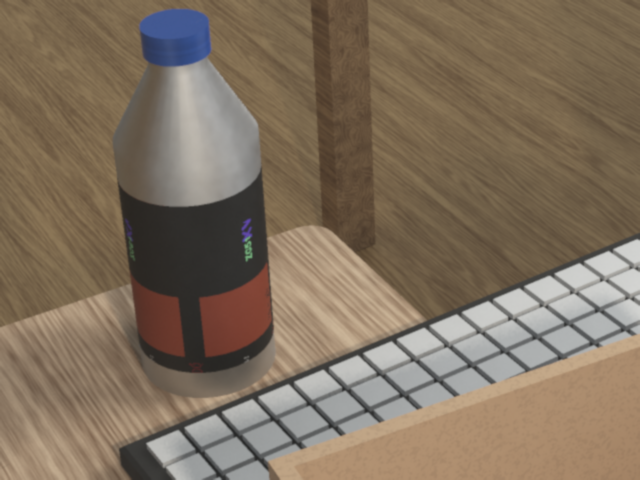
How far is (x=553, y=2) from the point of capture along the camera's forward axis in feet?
9.690

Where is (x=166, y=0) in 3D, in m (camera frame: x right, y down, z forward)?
(-0.289, -0.452, 3.039)

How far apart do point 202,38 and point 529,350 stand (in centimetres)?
21.3

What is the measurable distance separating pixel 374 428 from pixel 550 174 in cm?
192.8

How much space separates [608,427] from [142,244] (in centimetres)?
23.6

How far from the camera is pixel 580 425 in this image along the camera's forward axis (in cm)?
59.1

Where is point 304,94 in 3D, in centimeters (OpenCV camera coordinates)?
(-2.6, -24.4, 269.8)

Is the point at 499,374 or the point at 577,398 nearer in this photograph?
the point at 577,398

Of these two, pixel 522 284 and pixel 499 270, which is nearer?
pixel 522 284

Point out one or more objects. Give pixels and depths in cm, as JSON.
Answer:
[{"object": "bottle", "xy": [194, 217], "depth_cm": 70.8}]

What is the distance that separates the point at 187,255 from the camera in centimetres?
71.8

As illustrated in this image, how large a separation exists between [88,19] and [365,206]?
37.43 inches

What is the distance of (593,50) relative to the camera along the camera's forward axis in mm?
2784

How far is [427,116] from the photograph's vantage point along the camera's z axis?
2.614m

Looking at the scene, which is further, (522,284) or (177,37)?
(522,284)

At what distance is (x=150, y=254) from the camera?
725 mm

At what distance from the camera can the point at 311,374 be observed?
2.465 ft

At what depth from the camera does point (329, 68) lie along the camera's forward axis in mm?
2116
